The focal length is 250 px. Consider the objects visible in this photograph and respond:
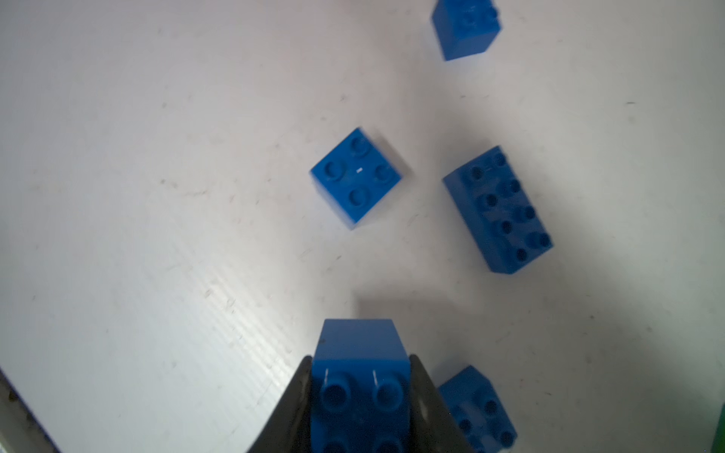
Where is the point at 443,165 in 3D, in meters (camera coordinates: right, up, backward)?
(0.054, 0.035, -0.164)

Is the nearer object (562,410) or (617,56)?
(562,410)

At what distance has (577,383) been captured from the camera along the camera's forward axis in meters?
0.158

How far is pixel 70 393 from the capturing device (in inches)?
5.17

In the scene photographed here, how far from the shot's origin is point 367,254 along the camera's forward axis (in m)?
0.153

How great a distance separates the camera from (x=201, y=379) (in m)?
0.138

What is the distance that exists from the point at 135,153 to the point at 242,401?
14.3cm

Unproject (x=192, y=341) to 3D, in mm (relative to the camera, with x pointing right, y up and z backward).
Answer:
(-92, -60, -139)

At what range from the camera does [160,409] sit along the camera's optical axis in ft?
0.443

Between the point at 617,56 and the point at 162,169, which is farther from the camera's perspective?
the point at 617,56

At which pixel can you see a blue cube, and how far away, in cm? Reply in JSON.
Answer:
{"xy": [355, 177], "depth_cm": 11.8}

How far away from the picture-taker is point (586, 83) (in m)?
0.181

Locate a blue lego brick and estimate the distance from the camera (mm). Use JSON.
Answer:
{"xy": [358, 349], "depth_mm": 87}

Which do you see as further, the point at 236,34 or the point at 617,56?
the point at 617,56

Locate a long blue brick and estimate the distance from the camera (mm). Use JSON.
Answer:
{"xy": [498, 210], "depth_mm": 145}

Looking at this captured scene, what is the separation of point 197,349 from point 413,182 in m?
0.153

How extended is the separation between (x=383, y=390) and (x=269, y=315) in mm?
88

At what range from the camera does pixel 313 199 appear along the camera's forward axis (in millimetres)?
153

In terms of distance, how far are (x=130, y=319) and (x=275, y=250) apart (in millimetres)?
83

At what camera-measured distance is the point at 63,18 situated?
0.490 ft
